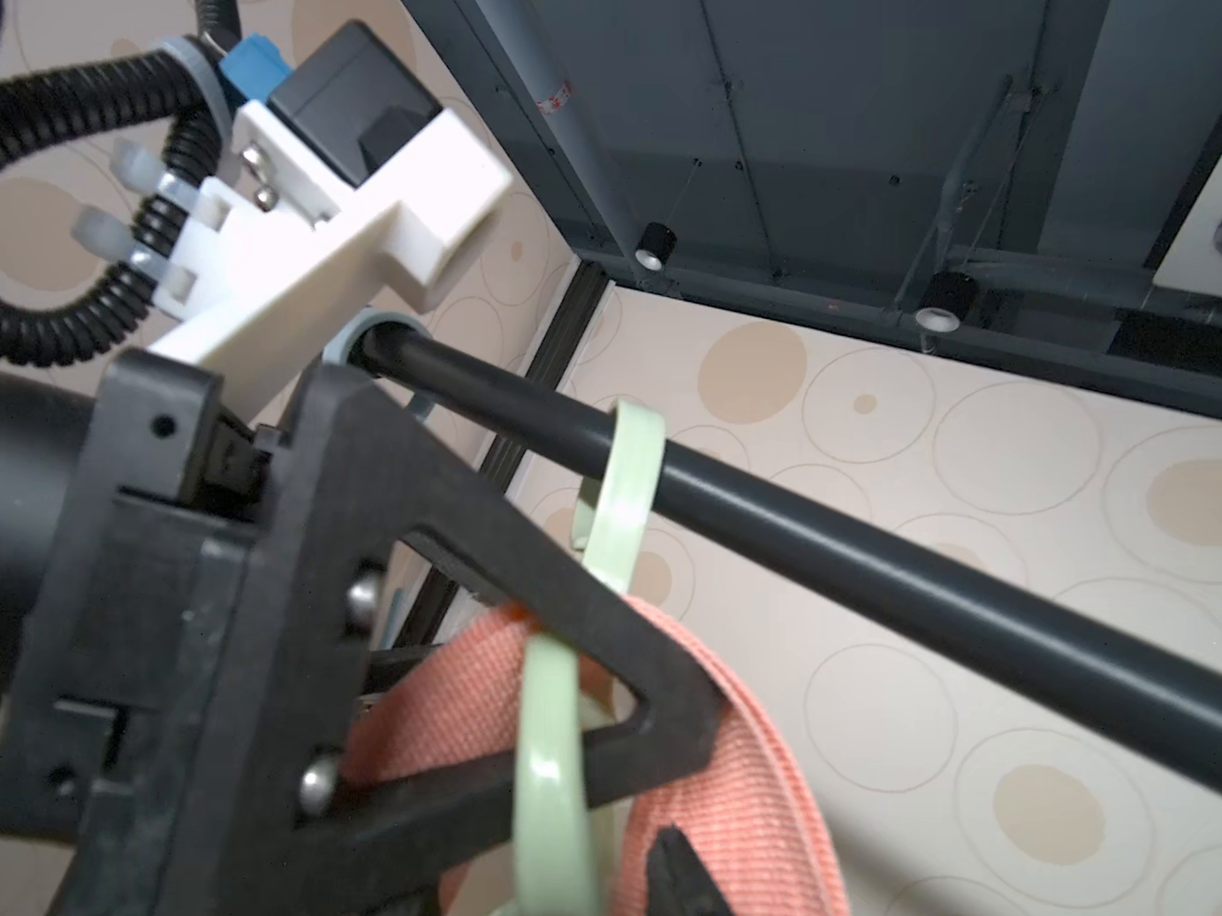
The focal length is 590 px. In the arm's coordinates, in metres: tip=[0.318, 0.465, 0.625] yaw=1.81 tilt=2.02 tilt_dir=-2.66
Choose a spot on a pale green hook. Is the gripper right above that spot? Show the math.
Pale green hook: at (549, 798)
Going straight down, the gripper lands at: (544, 864)
Error right in the picture ≈ -0.006 m
Error up in the picture ≈ -0.011 m (measured in the arm's xy plane; from this camera angle, the point appears above the landing spot)
Picture right, in the arm's axes = (cos(yaw), sin(yaw)) = (cos(1.81), sin(1.81)) = (-0.237, 0.972)
Picture up, in the arm's axes = (-sin(yaw), cos(yaw)) = (-0.972, -0.237)
Move = error right * picture right + error up * picture up = -0.006 * (-0.237, 0.972) + (-0.011) * (-0.972, -0.237) = (0.012, -0.003) m
Goal = tip + move = (0.318, 0.465) + (0.012, -0.003) = (0.330, 0.462) m
Distance to move = sqrt(0.012^2 + (-0.003)^2) = 0.012 m
Lined up (within 0.02 m)? 0.012 < 0.02, so yes
